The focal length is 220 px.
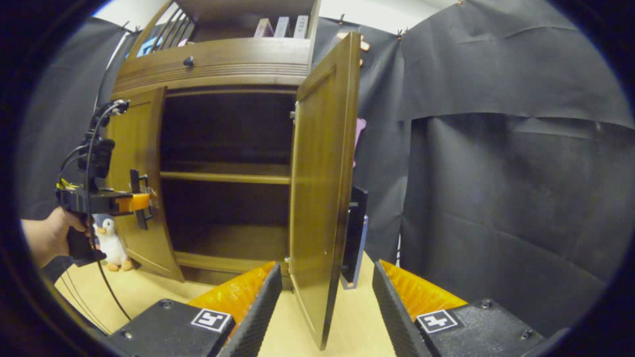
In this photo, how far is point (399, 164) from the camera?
1111 mm

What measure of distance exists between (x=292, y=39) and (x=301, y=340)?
0.77 m

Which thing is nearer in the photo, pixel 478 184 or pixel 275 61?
pixel 275 61

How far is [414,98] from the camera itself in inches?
34.88

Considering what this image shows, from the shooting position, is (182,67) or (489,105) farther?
(489,105)

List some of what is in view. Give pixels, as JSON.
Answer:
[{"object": "light wooden table", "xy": [300, 349]}]

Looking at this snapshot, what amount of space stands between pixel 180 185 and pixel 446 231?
3.299 ft

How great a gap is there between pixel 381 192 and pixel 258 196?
69.5cm

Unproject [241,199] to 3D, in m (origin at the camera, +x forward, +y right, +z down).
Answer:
(0.720, -0.272, 0.085)

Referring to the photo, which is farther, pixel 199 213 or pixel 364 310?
pixel 199 213

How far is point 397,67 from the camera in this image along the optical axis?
1.05 m

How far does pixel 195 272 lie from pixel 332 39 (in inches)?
55.27

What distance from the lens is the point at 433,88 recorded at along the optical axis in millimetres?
731

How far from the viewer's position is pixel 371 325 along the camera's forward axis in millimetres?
382

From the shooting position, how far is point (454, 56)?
22.70 inches

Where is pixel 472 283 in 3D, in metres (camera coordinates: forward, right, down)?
(0.482, 0.517, 0.398)

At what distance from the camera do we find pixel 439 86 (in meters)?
0.69

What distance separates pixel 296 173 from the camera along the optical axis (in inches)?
14.99
